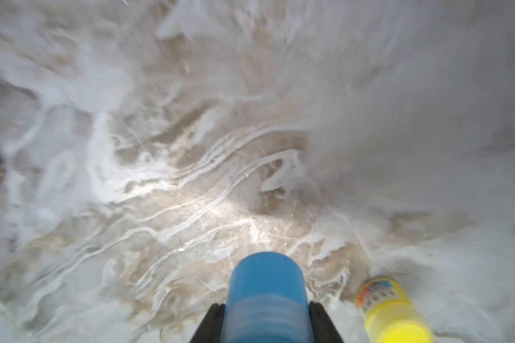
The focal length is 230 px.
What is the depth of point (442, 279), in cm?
15.9
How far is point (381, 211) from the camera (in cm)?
14.5
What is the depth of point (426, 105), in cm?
12.7
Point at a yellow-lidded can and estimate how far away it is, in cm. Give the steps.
Pixel: (398, 330)
Opposite edges: (368, 337), (414, 307)
Size in pixels = sqrt((414 - 368)**2 + (337 - 307)**2) = 55 px
Real size ~ 3.2 cm
Depth = focal length * real size / size in pixels = 230 * 3.2 / 55 = 13.4 cm
